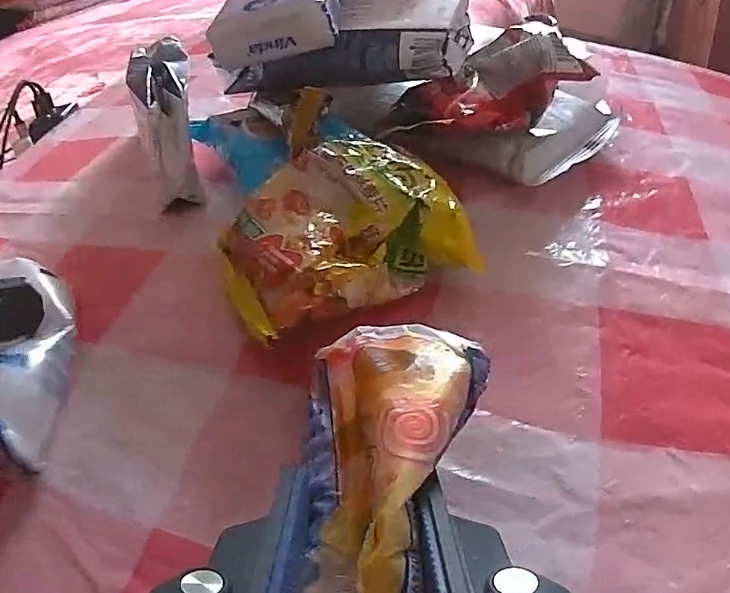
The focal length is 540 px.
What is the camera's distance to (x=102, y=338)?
0.184 metres

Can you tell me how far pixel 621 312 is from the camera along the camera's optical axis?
0.177 m

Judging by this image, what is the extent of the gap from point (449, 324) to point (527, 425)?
1.79 inches

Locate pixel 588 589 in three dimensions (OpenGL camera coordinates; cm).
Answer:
(5.5, -7.0, -11.0)

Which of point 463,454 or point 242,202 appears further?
point 242,202

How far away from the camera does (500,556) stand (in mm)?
83

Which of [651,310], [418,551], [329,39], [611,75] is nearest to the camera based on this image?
[418,551]

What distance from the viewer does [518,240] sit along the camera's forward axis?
209 millimetres

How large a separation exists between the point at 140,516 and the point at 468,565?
9.6 centimetres

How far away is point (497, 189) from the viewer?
9.36 inches

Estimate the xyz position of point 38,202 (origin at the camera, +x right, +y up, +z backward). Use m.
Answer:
(-0.190, 0.059, -0.272)

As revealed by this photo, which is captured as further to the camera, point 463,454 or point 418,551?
point 463,454

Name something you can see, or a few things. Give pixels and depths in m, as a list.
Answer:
- tissue pack (275, 20): 0.206 m
- upright silver packet (166, 125): 0.214 m
- white bag (3, 397): 0.136 m
- yellow-red snack bag (346, 239): 0.172 m
- crumpled yellow bun bag (403, 406): 0.111 m

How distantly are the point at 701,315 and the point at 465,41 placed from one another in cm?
15.6

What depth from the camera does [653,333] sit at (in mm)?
169

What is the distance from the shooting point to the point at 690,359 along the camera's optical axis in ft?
0.523

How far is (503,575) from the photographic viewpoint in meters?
0.073

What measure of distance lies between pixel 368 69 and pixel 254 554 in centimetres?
21.2
